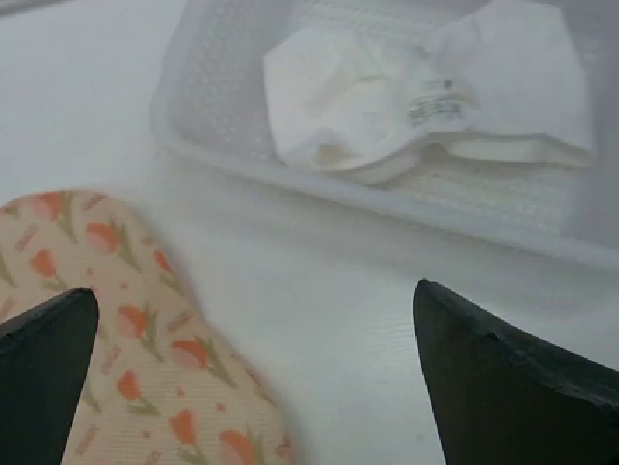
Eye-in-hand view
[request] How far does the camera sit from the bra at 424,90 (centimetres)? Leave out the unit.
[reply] 40.2
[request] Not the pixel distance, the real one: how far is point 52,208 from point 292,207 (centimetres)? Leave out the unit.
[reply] 19.1
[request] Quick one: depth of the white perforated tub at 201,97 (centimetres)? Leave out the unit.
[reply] 42.0
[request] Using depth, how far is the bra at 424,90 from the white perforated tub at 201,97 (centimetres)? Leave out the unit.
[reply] 16.6
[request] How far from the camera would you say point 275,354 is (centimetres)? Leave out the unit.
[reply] 42.1
